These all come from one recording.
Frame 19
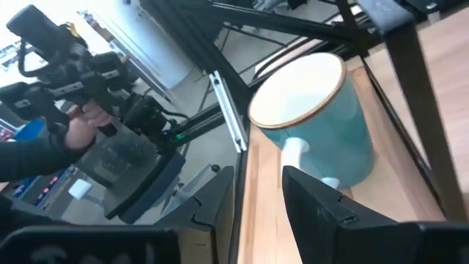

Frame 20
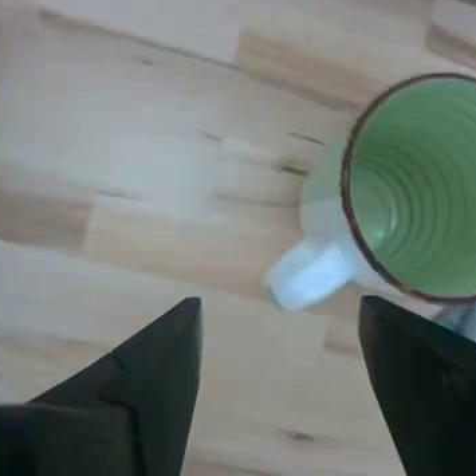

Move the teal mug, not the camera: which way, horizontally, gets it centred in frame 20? left
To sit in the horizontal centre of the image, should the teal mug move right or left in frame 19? left
